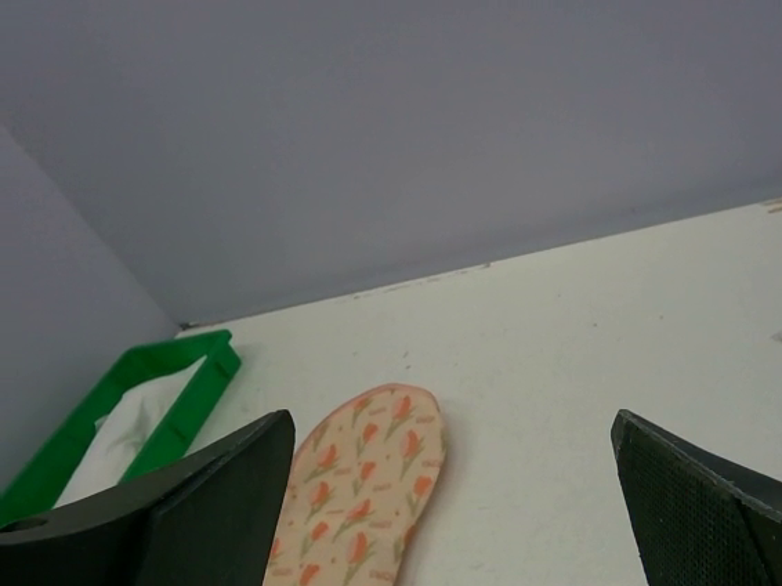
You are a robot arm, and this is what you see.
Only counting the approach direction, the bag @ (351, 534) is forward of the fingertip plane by 11 centimeters.
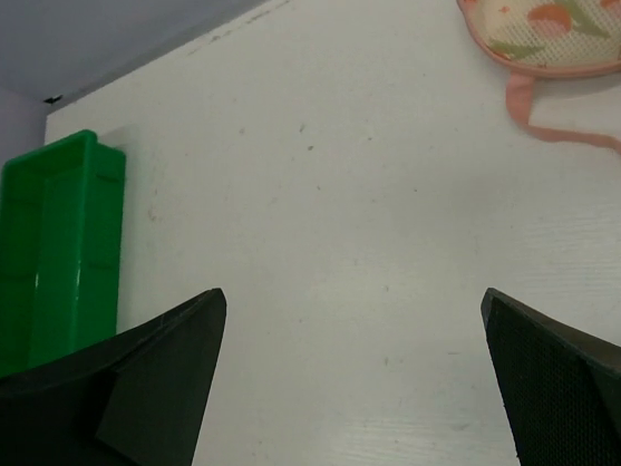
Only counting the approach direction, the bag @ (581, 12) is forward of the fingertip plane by 22 centimeters.
